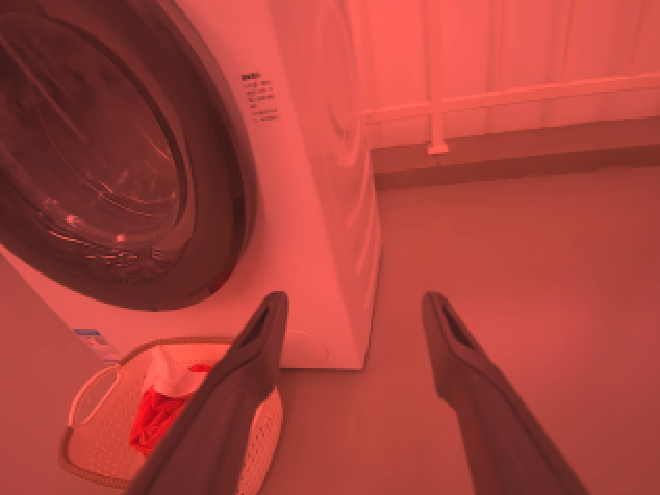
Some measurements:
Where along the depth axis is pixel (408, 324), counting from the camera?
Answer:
In camera coordinates, pixel (408, 324) has a depth of 68.1 cm.
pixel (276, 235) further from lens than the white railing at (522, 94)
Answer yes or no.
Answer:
no
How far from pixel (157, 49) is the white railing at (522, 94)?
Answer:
The actual distance between the white railing at (522, 94) and pixel (157, 49) is close to 113.9 cm.
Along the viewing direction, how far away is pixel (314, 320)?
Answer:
From the viewpoint of this photo, pixel (314, 320) is 52.5 cm away.
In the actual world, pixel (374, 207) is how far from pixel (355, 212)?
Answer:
The distance from pixel (374, 207) to pixel (355, 212) is 22.5 cm.
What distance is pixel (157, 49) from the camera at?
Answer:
The camera's distance to pixel (157, 49) comes out to 32.1 cm.
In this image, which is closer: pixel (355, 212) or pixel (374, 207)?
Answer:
In this photo, of pixel (355, 212) and pixel (374, 207), the one closer to the camera is pixel (355, 212).
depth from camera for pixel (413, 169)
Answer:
In camera coordinates, pixel (413, 169) has a depth of 116.0 cm.
